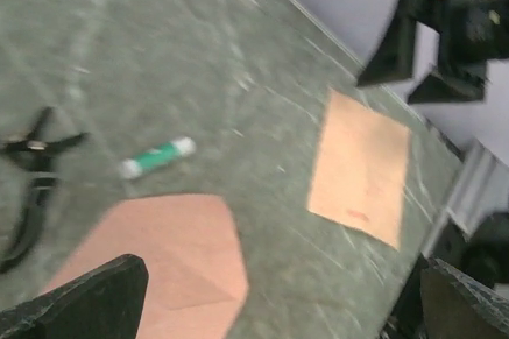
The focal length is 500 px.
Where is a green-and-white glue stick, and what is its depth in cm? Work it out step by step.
Pixel: (160, 156)
Edge pixels: (120, 173), (194, 142)
Span in the image = sqrt((194 - 120)**2 + (173 - 142)**2) = 80 px
Actual span ~ 8.6 cm
Depth = focal length * actual span / span in the image = 500 * 8.6 / 80 = 53.8 cm
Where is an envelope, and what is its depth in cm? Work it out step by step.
Pixel: (174, 230)
Edge pixels: (101, 219), (230, 325)
Span in the image = sqrt((230 - 101)**2 + (325 - 219)**2) = 167 px
Actual span ~ 16.5 cm
Depth = focal length * actual span / span in the image = 500 * 16.5 / 167 = 49.4 cm
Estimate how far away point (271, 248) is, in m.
0.572
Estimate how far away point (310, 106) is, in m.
0.693
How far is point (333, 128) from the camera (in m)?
0.696
